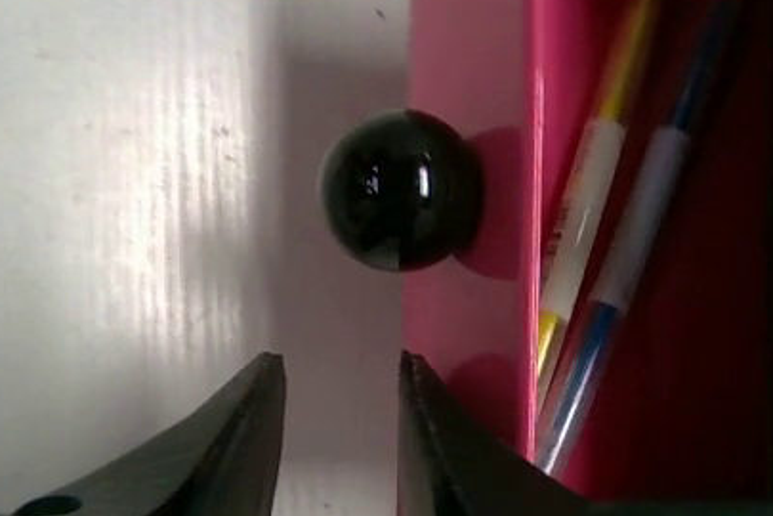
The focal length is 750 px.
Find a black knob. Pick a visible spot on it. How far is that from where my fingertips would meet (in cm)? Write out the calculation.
Where the fingertips would meet: at (339, 371), depth ≈ 14.9 cm
Black knob: at (401, 176), depth ≈ 13.3 cm
Forward = object depth − fingertip depth = 13.3 − 14.9 = -1.6 cm
Right of the fingertips ≈ 1.2 cm
Down from the fingertips ≈ -3.6 cm
Distance = √(forward² + right² + down²) = √((-1.6)² + 1.2² + (-3.6)²) = 4.1 cm
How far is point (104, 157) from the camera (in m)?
0.211
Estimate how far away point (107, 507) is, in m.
0.074
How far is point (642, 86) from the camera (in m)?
0.183
